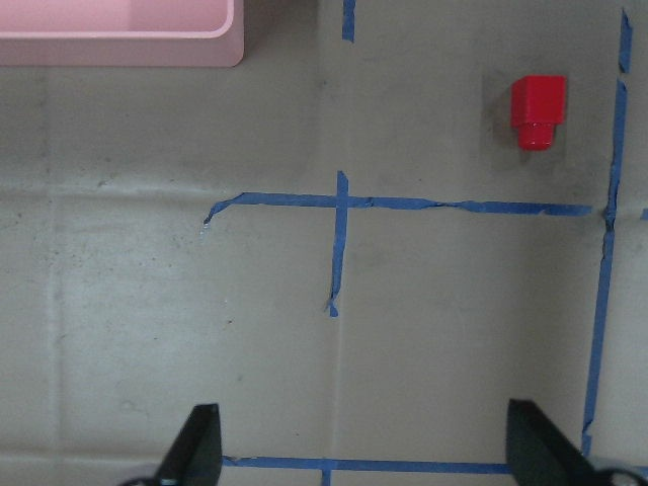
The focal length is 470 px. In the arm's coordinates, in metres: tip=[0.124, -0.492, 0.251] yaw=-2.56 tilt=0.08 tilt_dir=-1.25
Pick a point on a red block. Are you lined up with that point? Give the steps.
Red block: at (539, 95)
Going straight down, the gripper lands at: (334, 299)
Offset right in the image: about 0.164 m
Offset up in the image: about 0.164 m
Image right, in the arm's axes = (cos(yaw), sin(yaw)) = (cos(-2.56), sin(-2.56)) = (-0.836, -0.549)
Image up, in the arm's axes = (-sin(yaw), cos(yaw)) = (0.549, -0.836)
Move = offset right * image right + offset up * image up = 0.164 * (-0.836, -0.549) + 0.164 * (0.549, -0.836) = (-0.047, -0.227) m
Target = tip + move = (0.124, -0.492) + (-0.047, -0.227) = (0.077, -0.719) m
Length of the move = sqrt((-0.047)^2 + (-0.227)^2) = 0.232 m
Lined up (within 0.02 m)? 0.232 >= 0.02, so no
